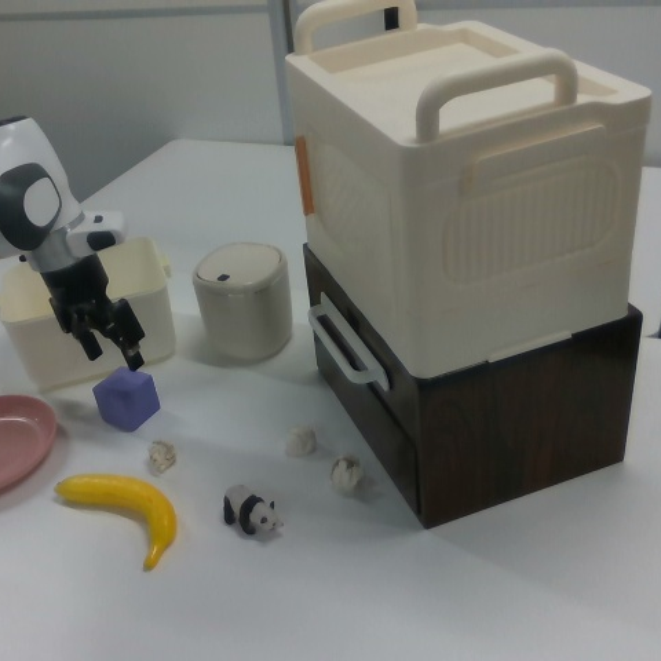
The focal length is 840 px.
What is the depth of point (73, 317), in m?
1.097
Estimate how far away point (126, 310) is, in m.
1.053
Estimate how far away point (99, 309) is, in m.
1.060
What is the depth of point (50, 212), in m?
0.938
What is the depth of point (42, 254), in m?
1.007
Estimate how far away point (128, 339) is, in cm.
105.7
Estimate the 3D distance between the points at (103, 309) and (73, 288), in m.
0.048
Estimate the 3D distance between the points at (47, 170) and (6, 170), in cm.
6.9
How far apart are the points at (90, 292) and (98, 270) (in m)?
0.031
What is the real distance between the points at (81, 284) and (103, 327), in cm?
6.6
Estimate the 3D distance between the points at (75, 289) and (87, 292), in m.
0.016
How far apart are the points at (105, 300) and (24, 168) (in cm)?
20.8
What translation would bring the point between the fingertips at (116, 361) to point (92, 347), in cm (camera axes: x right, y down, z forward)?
-3.6, -1.8, 2.1
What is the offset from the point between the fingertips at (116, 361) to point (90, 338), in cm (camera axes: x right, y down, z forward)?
-3.9, -3.2, 1.5
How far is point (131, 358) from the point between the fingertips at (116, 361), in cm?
5.6
